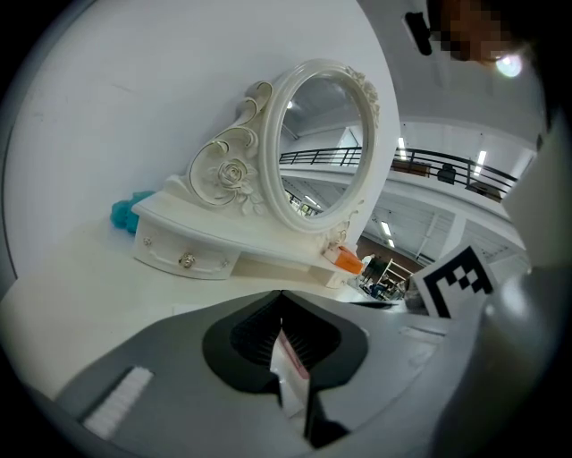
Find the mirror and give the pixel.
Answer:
(322, 142)

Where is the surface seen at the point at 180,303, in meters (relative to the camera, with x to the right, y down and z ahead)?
(-0.136, 0.101, 0.141)

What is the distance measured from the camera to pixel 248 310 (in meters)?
0.073

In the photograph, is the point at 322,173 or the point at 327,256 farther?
the point at 322,173

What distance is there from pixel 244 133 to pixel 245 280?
0.321m

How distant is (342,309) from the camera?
71 millimetres

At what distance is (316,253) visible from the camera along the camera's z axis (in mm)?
551

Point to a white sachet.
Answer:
(291, 371)

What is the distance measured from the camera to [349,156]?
3767 mm

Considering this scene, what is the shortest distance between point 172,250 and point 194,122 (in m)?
0.274

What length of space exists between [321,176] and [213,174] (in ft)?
13.871

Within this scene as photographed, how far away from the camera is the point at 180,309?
133 mm

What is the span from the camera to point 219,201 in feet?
0.937

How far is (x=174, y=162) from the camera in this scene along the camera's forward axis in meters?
0.232

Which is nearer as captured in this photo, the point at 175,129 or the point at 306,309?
the point at 306,309

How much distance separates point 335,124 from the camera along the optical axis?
3923 millimetres

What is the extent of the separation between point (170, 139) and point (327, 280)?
2.091ft

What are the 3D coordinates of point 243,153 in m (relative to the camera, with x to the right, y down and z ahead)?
(-0.087, -0.167, 0.275)

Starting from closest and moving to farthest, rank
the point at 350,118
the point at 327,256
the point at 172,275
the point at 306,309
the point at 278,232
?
the point at 306,309
the point at 172,275
the point at 278,232
the point at 327,256
the point at 350,118
